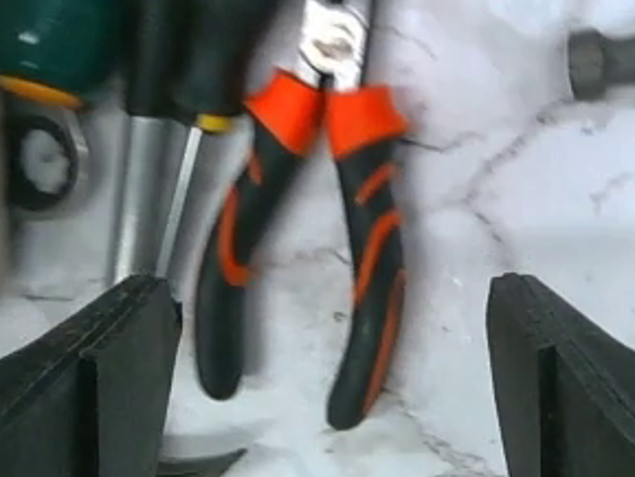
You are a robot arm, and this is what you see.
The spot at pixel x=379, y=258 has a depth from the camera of 22.7 centimeters.
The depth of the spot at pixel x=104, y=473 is 11.0 centimeters.
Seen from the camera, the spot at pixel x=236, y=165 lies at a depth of 25.1 centimeters.
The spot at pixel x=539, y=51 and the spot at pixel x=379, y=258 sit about 6.9 centimeters from each other.
